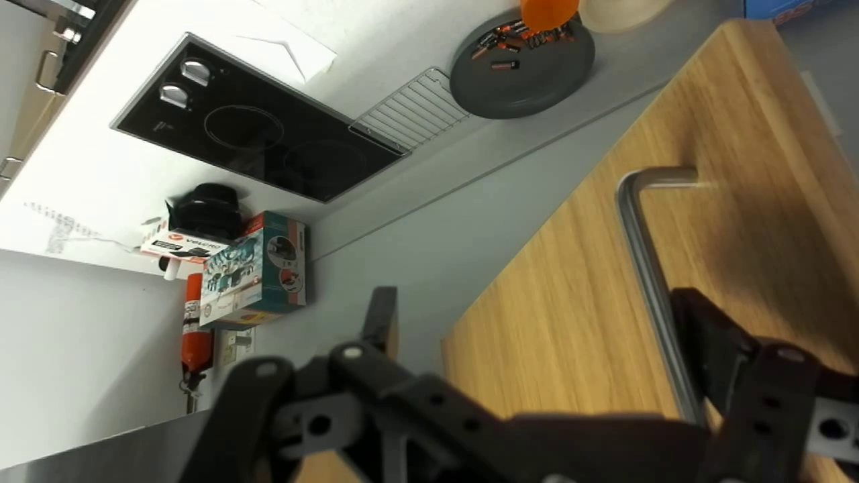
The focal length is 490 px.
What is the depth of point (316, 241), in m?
1.332
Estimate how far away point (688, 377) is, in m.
0.138
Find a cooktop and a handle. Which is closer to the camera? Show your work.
Cooktop: at (219, 113), depth ≈ 90.1 cm
Handle: at (654, 176), depth ≈ 16.5 cm
Comparison: 16.5 < 90.1
Answer: handle
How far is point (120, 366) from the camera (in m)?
1.397
